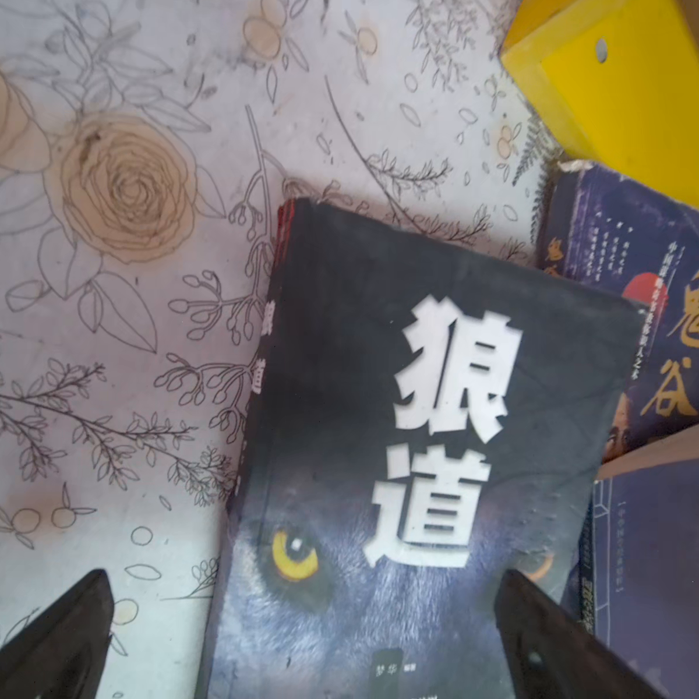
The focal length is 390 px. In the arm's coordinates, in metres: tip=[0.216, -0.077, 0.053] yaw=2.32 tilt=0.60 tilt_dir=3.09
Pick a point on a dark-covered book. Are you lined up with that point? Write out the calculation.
Dark-covered book: pixel (441, 372)
Where the gripper would land, going straight down: (253, 530)
Offset right in the picture ≈ 0.068 m
Offset up in the picture ≈ 0.046 m
Picture right, in the arm's axes = (cos(yaw), sin(yaw)) = (cos(2.32), sin(2.32)) = (-0.681, 0.732)
Picture up, in the arm's axes = (-sin(yaw), cos(yaw)) = (-0.732, -0.681)
Move = offset right × picture right + offset up × picture up = 0.068 × (-0.681, 0.732) + 0.046 × (-0.732, -0.681) = (-0.080, 0.018) m
Target = tip + move = (0.216, -0.077) + (-0.080, 0.018) = (0.136, -0.059) m
Length of the move = √((-0.080)² + 0.018²) = 0.082 m
Lined up (within 0.02 m)? 0.082 ≥ 0.02, so no
